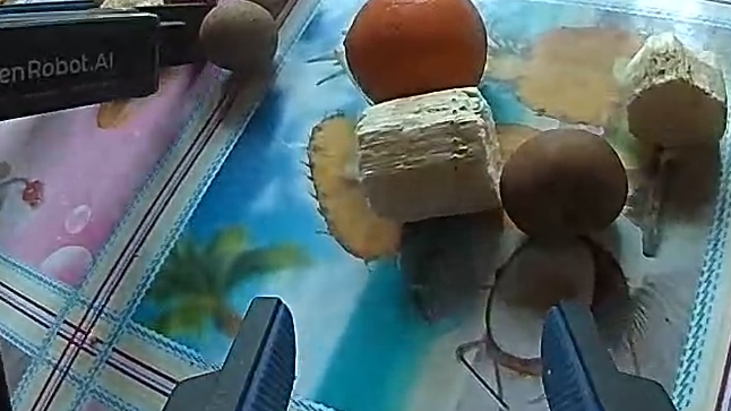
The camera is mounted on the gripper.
**Hey, how would you shift the brown ball @ [568, 179] so it ends up where the brown fruit @ [416, 36] is? Use the camera's left/right, up/down and forward/back. In m, please.**
Left 0.030 meters, up 0.032 meters and forward 0.021 meters

**Hey, quick question: would the brown ball be narrow enough for the gripper if the fingers open to 0.06 meters? Reply YES or NO.**
YES

